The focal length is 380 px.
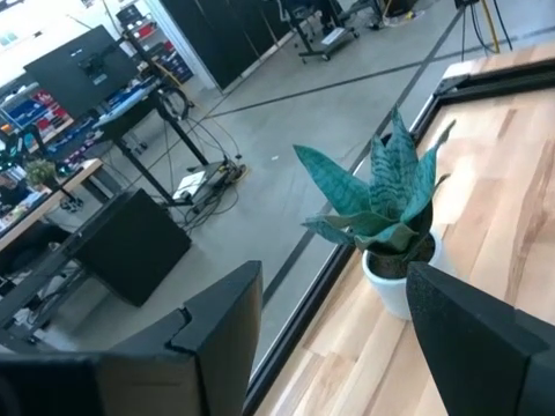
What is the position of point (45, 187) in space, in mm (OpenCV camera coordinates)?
(-1537, -134, 2579)

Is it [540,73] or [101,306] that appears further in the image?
[101,306]

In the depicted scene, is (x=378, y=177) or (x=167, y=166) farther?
(x=167, y=166)

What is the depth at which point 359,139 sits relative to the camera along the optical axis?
2.519 m

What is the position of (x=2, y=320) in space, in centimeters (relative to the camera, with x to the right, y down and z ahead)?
(-166.2, 68.5, 235.9)

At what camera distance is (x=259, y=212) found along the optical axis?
8.365ft

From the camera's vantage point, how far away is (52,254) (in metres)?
2.443

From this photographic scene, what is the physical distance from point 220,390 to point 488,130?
0.690 m

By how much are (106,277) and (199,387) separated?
8.446ft

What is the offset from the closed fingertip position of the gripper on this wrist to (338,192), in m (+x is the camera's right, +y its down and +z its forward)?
(0.051, -0.037, 0.306)

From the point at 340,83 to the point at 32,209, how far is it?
103.45 inches

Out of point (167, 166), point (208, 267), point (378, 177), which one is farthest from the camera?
point (167, 166)

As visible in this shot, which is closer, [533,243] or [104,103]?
[533,243]

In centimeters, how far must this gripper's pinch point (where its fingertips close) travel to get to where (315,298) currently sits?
44.7

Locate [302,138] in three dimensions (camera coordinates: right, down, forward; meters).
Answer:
(0.206, -0.565, 3.030)

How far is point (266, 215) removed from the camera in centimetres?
246.4

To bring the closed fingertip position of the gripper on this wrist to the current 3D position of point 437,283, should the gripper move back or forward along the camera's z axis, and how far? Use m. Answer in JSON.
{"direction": "back", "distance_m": 0.023}

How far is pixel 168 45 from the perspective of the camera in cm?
506.8

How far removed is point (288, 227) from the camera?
2239 mm

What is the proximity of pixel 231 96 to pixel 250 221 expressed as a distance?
301.5cm

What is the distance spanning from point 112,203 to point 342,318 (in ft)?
7.656

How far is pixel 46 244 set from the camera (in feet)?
8.692

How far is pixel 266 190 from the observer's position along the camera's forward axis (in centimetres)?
272.2

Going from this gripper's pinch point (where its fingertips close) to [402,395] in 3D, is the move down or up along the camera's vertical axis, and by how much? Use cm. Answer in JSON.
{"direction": "down", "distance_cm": 17.9}

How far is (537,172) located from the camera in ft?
1.635

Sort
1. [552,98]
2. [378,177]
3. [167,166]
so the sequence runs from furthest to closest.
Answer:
[167,166], [552,98], [378,177]

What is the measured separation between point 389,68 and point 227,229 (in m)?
1.938
